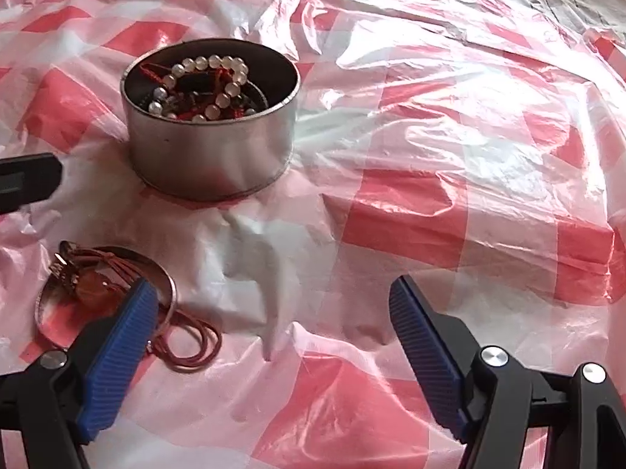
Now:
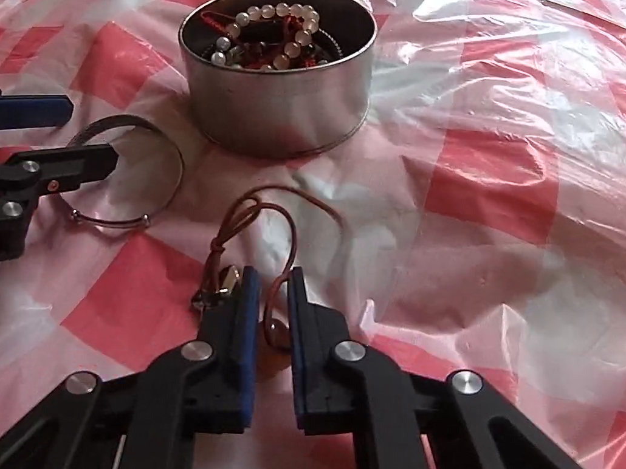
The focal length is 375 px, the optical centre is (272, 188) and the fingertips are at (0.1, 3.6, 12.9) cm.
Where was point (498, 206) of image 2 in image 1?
[410, 236]
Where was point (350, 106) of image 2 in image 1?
[275, 152]
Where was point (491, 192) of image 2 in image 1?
[404, 223]
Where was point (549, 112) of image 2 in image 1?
[461, 147]
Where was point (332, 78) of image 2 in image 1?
[258, 127]
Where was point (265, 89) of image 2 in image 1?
[197, 138]
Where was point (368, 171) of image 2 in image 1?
[291, 208]
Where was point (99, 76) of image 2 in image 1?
[45, 120]
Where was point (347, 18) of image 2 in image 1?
[274, 70]
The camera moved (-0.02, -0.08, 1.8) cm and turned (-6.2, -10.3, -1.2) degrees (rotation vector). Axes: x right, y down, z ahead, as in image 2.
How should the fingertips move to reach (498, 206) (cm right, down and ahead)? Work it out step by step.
Match in image 1: (410, 236)
Lens distortion: too large to triangulate
Depth by eye ~ 12.8 cm
Right of the camera ~ 8.9 cm
Down from the camera ~ 0.7 cm
From the fingertips = (right, down, depth) - fingertips = (8.9, 0.7, 12.8) - (0.1, 3.6, 12.9) = (8.8, -2.9, -0.1) cm
If I closed now, would that point be between the fingertips? no
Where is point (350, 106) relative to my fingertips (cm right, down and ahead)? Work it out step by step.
Match in image 1: (275, 152)
Lens distortion: small
Corrected for the turn = (275, 152) rotated by (6.2, 10.3, 1.2) degrees = (345, 110)
Parallax in x = 345 - 350 = -5 px, too small to triangulate
Depth by eye ~ 16.5 cm
Right of the camera = (x - centre x) * depth / focal length = (350 - 272) * 16.5 / 375 = 3.4 cm
Down from the camera = (y - centre y) * depth / focal length = (106 - 188) * 16.5 / 375 = -3.6 cm
From the fingertips = (right, down, depth) - fingertips = (3.4, -3.6, 16.5) - (0.1, 3.6, 12.9) = (3.3, -7.2, 3.6) cm
If I closed now, would that point be between the fingertips? no
